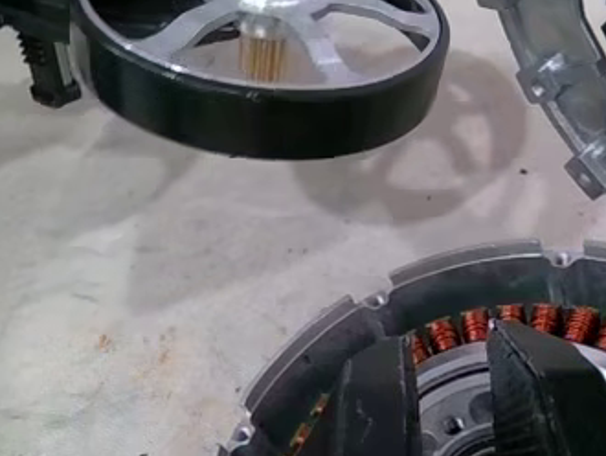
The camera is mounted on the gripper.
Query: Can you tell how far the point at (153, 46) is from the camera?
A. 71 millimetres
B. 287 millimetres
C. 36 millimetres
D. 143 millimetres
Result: D
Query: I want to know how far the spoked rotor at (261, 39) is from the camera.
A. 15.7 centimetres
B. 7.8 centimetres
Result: A
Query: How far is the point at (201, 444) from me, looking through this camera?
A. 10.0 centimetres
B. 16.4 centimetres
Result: B
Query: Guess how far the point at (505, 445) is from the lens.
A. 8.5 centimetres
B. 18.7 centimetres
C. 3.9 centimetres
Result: A
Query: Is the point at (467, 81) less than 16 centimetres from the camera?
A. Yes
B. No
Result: B
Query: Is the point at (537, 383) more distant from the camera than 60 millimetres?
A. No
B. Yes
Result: B
